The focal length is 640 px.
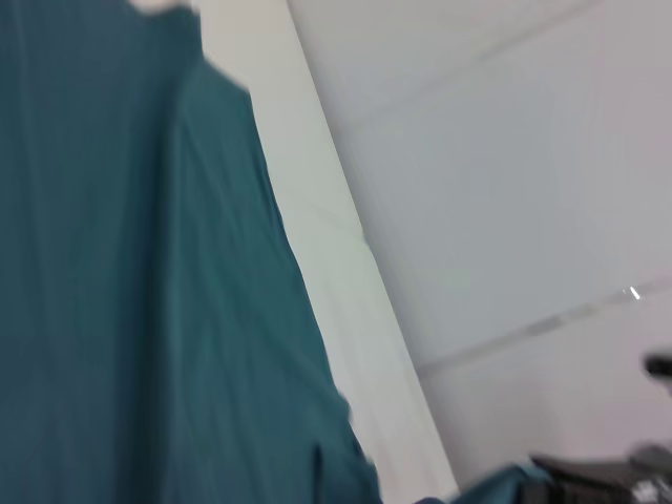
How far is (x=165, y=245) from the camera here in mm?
393

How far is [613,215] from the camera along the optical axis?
2.735ft

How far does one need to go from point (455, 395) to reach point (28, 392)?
2.250ft

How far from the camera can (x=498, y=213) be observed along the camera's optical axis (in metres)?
0.89

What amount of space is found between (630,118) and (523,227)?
0.636 feet

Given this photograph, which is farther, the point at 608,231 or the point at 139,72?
the point at 608,231

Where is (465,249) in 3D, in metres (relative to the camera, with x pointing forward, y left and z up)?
(0.898, -0.192, 0.011)

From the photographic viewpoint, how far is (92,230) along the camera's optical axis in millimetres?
349

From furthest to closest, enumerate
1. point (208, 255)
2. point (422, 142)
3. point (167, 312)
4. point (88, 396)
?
point (422, 142) → point (208, 255) → point (167, 312) → point (88, 396)

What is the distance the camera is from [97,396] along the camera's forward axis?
0.976 feet

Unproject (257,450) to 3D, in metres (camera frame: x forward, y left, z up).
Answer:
(0.408, 0.045, -0.123)

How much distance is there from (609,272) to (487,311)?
16.0 cm

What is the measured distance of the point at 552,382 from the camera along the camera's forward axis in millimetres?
827

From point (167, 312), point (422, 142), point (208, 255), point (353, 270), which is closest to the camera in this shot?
point (167, 312)

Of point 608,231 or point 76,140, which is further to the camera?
point 608,231

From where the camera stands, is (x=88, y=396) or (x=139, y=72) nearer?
(x=88, y=396)

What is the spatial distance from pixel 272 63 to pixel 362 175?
0.753 ft

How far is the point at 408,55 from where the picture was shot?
3.202 feet

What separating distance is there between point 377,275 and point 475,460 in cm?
27.7

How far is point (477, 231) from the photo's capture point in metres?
0.90

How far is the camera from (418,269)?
0.92m

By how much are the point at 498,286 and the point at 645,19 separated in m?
0.40

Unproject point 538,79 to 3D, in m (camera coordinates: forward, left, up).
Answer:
(0.897, -0.291, 0.247)
